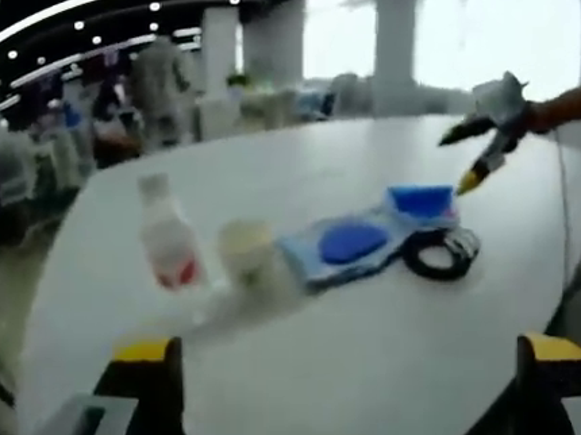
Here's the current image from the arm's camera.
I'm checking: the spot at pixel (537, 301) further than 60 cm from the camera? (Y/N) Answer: N
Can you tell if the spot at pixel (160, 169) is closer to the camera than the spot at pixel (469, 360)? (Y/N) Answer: N
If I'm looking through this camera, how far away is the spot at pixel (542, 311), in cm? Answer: 24.3 cm
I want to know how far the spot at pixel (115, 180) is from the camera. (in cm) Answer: 80.1 cm
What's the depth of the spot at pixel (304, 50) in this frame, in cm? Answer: 416.9 cm
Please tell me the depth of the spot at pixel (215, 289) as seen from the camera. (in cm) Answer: 35.9 cm
